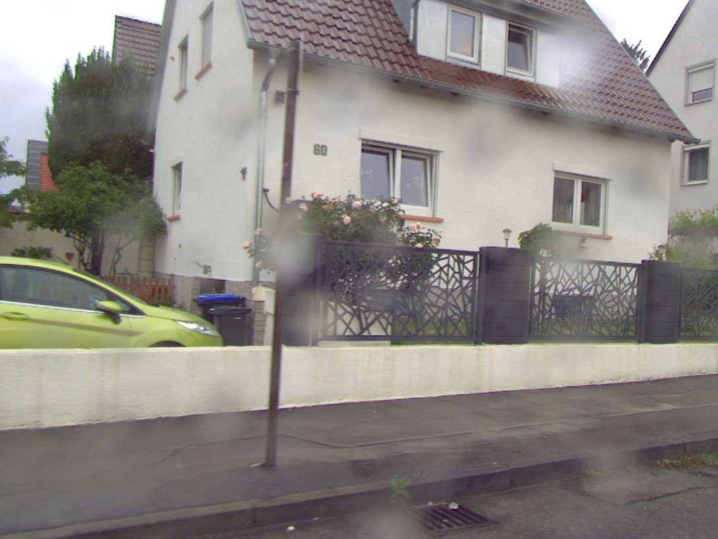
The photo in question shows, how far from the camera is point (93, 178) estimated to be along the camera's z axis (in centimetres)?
1832

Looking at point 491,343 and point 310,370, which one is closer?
point 310,370

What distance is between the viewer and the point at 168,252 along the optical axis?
15318 mm

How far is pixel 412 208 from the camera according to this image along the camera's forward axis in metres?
11.8

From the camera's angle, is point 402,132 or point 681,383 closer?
point 681,383

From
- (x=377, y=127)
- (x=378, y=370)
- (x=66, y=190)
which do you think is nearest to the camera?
(x=378, y=370)

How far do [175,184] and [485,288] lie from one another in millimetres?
10247

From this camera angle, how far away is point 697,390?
794 cm

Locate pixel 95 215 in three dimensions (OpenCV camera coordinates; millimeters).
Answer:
(-6147, -1211, 15382)

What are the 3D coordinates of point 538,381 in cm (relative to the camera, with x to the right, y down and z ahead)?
(219, 131, 782)

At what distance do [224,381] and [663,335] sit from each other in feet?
20.2

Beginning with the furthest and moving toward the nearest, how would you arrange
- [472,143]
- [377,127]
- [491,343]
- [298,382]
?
[472,143] → [377,127] → [491,343] → [298,382]

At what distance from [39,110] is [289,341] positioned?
47.3 ft

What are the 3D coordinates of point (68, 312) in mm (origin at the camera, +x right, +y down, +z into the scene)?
(-3085, 443, 7005)

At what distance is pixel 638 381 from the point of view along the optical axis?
8507mm

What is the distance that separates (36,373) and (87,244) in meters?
15.2

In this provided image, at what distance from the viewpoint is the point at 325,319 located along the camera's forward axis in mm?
7295

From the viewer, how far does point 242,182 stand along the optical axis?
10.3 metres

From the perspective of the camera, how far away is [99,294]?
23.6 feet

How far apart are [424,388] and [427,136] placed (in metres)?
5.92

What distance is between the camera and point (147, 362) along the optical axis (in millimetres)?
5819

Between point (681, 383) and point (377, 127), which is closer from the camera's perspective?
point (681, 383)

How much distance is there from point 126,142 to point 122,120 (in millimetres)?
587
